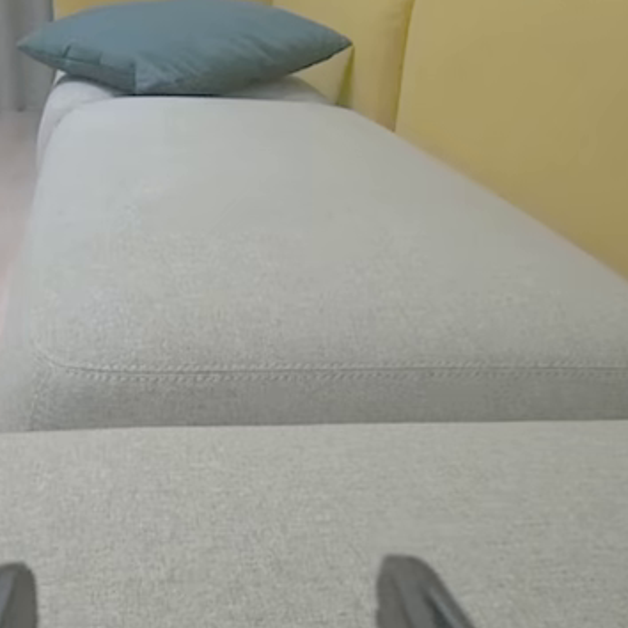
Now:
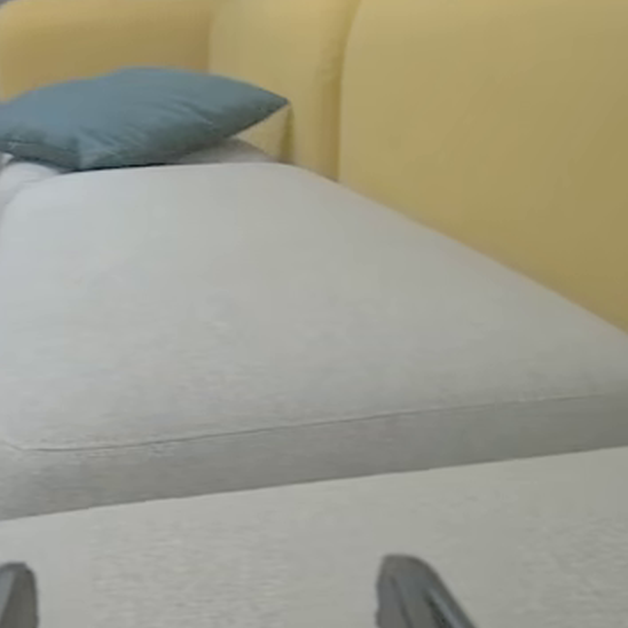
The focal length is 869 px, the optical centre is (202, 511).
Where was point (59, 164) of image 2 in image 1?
[113, 86]
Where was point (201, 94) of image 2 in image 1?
[263, 28]
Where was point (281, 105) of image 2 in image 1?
[343, 46]
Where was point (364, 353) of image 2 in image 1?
[406, 305]
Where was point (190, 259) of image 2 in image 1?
[241, 196]
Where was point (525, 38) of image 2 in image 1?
[602, 0]
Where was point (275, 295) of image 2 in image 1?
[323, 239]
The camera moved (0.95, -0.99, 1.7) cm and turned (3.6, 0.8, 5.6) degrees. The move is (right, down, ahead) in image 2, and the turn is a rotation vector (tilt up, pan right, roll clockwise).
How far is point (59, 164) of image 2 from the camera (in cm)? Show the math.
Match in image 1: (113, 86)
Lens distortion: small
Without the rotation = (113, 86) rotated by (-3.6, -0.8, -5.6) degrees = (66, 162)
Parallax in x = 66 - 59 = 7 px, too small to triangulate
Depth ~ 159.8 cm
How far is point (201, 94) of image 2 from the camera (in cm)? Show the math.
Match in image 1: (263, 28)
Lens distortion: small
Without the rotation = (263, 28) rotated by (-3.6, -0.8, -5.6) degrees = (206, 94)
Parallax in x = 206 - 201 = 5 px, too small to triangulate
Depth ~ 165.3 cm
